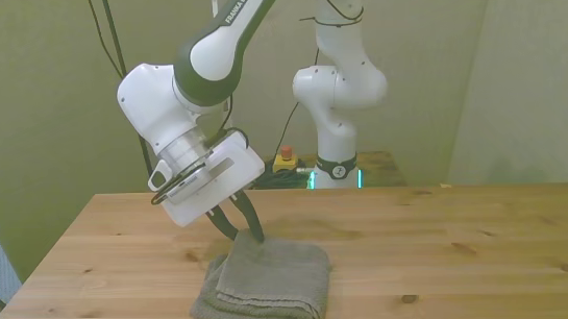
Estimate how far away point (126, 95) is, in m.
0.643
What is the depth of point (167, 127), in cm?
65.6
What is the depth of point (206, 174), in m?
0.695
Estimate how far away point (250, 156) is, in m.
0.667
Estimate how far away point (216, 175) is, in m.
0.688
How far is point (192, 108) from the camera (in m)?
0.673
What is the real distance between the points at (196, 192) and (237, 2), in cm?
30.5
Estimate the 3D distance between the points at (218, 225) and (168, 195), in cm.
10.3
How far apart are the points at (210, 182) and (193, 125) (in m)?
0.098
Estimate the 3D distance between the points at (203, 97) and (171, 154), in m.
0.113
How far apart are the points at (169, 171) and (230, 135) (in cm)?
11.9
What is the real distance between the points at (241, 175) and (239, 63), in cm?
17.3
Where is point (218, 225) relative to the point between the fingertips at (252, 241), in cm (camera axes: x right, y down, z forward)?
-6.1, -2.8, -0.9
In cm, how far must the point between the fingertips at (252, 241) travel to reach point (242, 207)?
7.1
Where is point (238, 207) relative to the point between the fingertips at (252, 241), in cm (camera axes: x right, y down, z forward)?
-2.3, -5.9, -3.4
